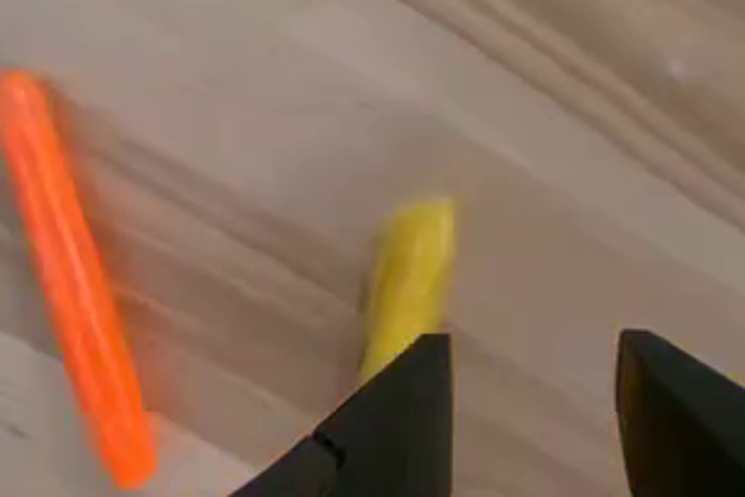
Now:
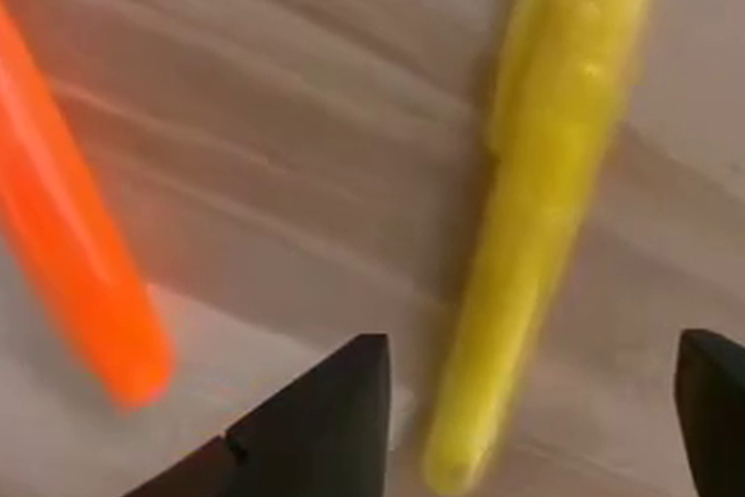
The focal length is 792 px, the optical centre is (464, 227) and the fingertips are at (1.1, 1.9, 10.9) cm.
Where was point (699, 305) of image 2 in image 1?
[517, 453]
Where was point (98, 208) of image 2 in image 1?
[126, 360]
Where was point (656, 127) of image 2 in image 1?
[474, 330]
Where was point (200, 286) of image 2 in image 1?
[182, 416]
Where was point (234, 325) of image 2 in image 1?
[199, 443]
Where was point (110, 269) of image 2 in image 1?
[129, 403]
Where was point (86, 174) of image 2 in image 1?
[124, 343]
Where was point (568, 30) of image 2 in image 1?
[405, 263]
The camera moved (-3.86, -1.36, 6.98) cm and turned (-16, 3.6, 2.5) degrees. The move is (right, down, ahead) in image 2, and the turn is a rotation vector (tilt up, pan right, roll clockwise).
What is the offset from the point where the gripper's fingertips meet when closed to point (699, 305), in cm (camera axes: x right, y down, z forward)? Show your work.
Match in image 1: (517, 453)
Lens distortion: small
With the camera's turn undone = (517, 453) rotated by (16, -3.6, -2.5) degrees = (470, 224)
Parallax in x = 470 − 699 = -229 px
Pixels from centre = 470 − 464 = 6 px
Depth = (focal length × move right − pixels from centre × move ahead) / parallax = (792 × (-3.86) − 6 × 6.98) / (-229) = (-3057.12 − 41.88) / (-229) = -3099 / (-229) = 13.5 cm
Right of the camera = (x − centre x) × depth / focal length = (699 − 464) × 13.5 / 792 = 4.0 cm
Down from the camera = (y − centre y) × depth / focal length = (305 − 227) × 13.5 / 792 = 1.3 cm
From the fingertips = (right, down, depth) − fingertips = (4.0, 1.3, 13.5) − (1.1, 1.9, 10.9) = (2.9, -0.6, 2.6) cm
If I closed now, would that point be between the fingertips? no
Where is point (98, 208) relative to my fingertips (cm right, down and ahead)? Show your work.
Match in image 1: (126, 360)
Lens distortion: small
With the camera's turn undone = (126, 360) rotated by (16, -3.6, -2.5) degrees = (71, 154)
Parallax in y = 154 − 208 = -54 px
Pixels from centre = 154 − 227 = -73 px
Depth = (focal length × move down − pixels from centre × move ahead) / parallax = (792 × (-1.36) − (-73) × 6.98) / (-54) = (-1077.12 − (-509.54)) / (-54) = -567.58 / (-54) = 10.5 cm
Right of the camera = (x − centre x) × depth / focal length = (98 − 464) × 10.5 / 792 = -4.9 cm
Down from the camera = (y − centre y) × depth / focal length = (208 − 227) × 10.5 / 792 = -0.3 cm
From the fingertips = (right, down, depth) − fingertips = (-4.9, -0.3, 10.5) − (1.1, 1.9, 10.9) = (-6.0, -2.2, -0.4) cm
If I closed now, would that point be between the fingertips? no
